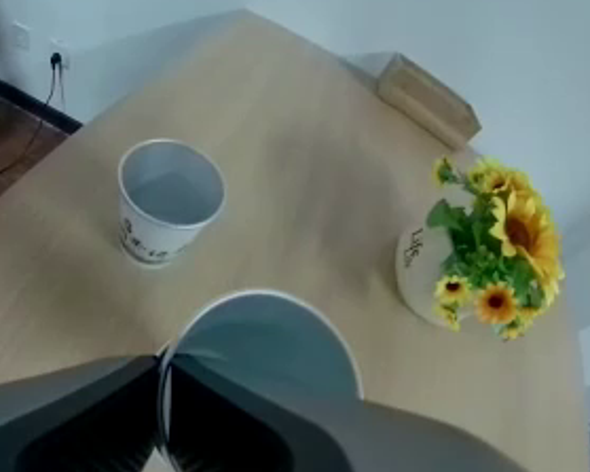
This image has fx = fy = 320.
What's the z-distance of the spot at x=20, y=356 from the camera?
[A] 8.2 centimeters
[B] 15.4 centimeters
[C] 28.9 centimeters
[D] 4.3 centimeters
B
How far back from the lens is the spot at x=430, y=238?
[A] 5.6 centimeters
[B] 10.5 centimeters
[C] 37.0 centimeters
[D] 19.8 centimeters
C
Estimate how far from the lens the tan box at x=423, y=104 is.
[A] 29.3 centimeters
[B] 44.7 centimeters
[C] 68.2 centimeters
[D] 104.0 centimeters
C
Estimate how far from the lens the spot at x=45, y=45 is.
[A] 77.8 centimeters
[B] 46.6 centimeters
A
